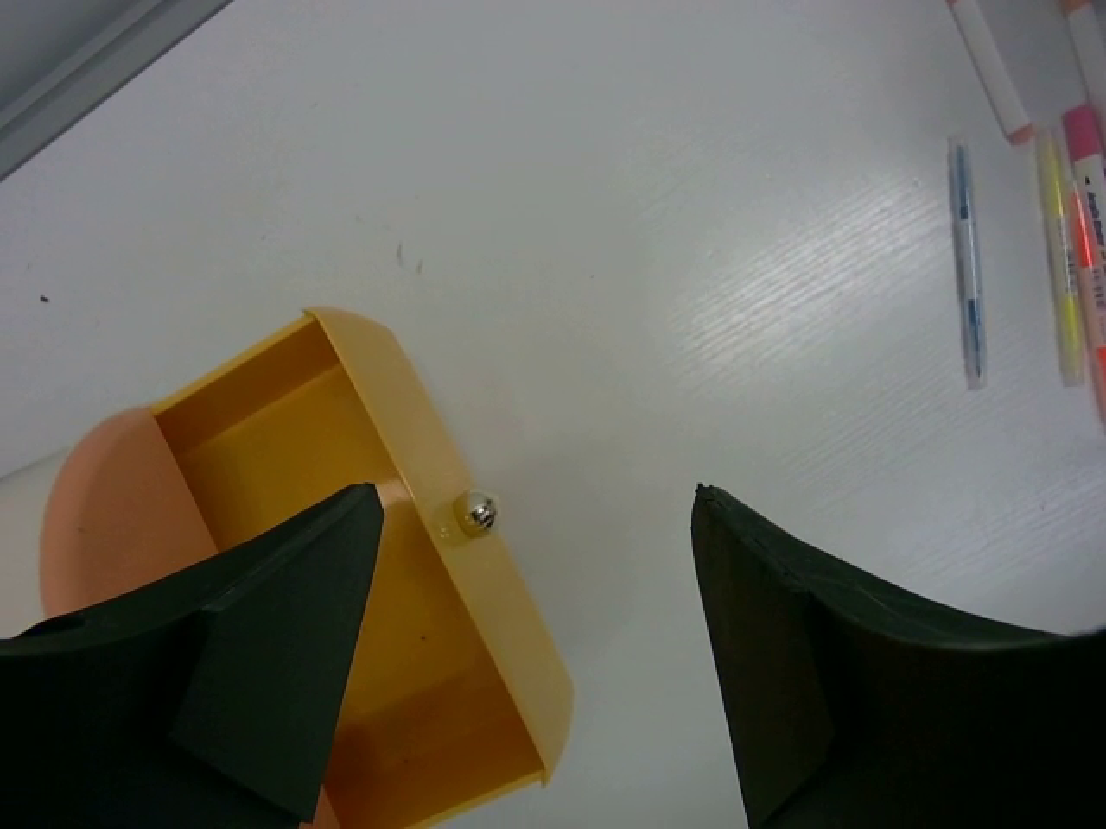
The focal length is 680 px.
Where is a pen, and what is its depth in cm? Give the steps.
Location: (965, 246)
Edge pixels: (956, 138), (978, 388)
Size in pixels = √((978 - 956)² + (388 - 138)²) = 251 px
Physical size ≈ 15.2 cm
Distance from the camera = focal length × physical size / size in pixels = 680 × 15.2 / 251 = 41.2 cm
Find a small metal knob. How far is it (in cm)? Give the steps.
Location: (477, 508)
Edge pixels: (471, 490), (485, 533)
Size in pixels = √((485 - 471)² + (533 - 490)²) = 45 px
Physical size ≈ 2.0 cm
Distance from the camera = focal length × physical size / size in pixels = 680 × 2.0 / 45 = 30.2 cm
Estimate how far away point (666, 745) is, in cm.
43.9
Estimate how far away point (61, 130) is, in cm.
48.8
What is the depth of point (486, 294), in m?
0.45
